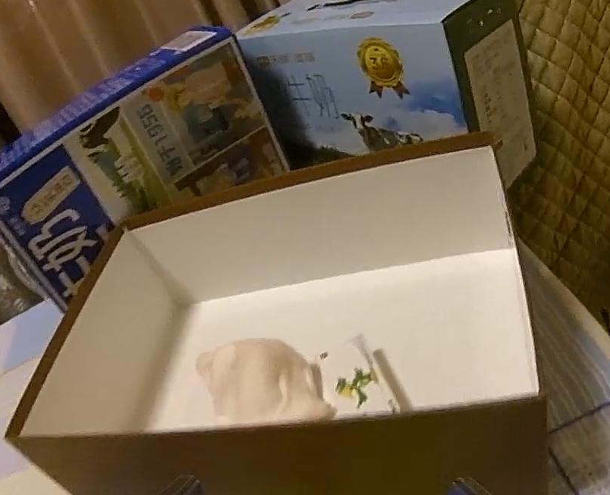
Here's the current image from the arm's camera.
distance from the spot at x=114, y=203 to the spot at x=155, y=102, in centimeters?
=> Roughly 10.1 centimeters.
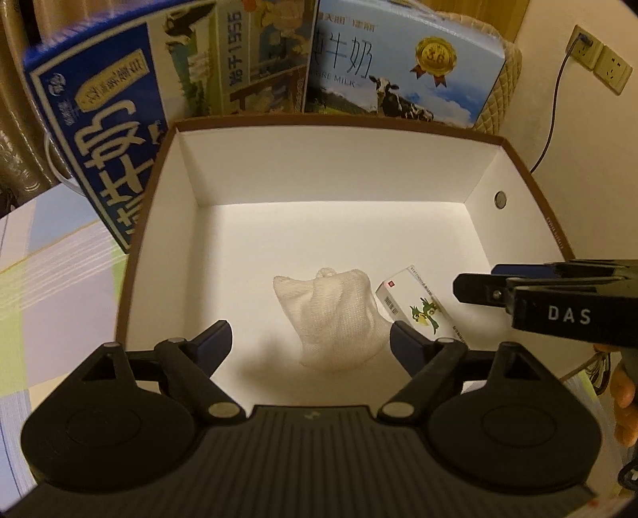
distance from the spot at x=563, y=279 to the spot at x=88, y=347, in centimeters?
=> Roughly 37.2 centimeters.
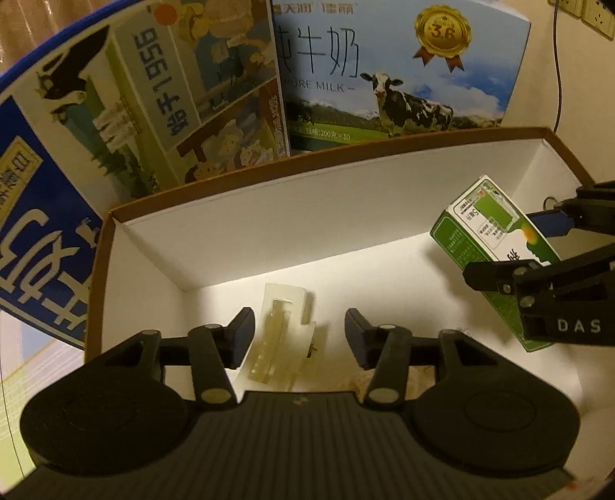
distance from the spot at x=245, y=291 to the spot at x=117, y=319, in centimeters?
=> Roughly 12.1 centimeters.
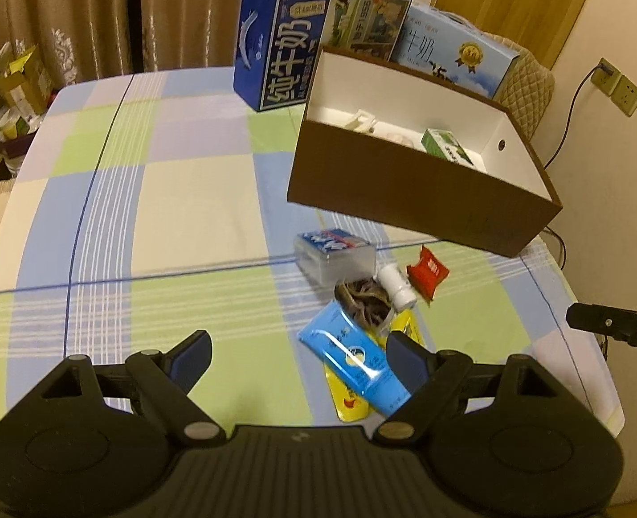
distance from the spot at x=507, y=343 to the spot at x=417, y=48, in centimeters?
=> Roughly 54.4 centimeters.
